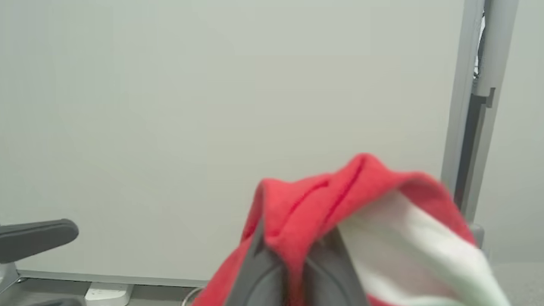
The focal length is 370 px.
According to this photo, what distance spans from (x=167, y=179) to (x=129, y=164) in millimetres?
81

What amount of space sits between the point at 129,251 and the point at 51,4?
501 mm

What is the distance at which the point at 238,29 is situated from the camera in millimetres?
636

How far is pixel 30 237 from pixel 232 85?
0.544 meters

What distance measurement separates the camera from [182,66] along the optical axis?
2.206 feet

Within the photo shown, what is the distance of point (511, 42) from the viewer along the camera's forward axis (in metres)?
0.564

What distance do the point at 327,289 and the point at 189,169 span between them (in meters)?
0.691

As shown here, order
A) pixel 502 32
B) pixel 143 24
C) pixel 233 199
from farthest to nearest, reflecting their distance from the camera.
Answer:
pixel 233 199
pixel 143 24
pixel 502 32

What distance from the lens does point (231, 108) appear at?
68.2 centimetres

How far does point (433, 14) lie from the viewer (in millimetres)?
575

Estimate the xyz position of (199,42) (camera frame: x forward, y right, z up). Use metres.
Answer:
(0.654, -0.122, 0.187)

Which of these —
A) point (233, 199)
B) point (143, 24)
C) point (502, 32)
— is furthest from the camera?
point (233, 199)

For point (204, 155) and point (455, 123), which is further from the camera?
point (204, 155)

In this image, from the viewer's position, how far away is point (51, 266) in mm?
881

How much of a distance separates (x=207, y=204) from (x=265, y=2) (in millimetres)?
392

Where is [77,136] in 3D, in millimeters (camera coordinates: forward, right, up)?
(753, -379, 31)

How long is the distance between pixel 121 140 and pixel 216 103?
208mm

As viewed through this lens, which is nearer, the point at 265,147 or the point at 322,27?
the point at 322,27

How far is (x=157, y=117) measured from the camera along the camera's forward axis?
71.2 centimetres

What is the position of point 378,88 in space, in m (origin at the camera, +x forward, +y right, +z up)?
(0.627, 0.180, 0.109)

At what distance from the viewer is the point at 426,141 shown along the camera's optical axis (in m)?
0.640

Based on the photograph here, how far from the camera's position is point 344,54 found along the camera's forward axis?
61.9cm
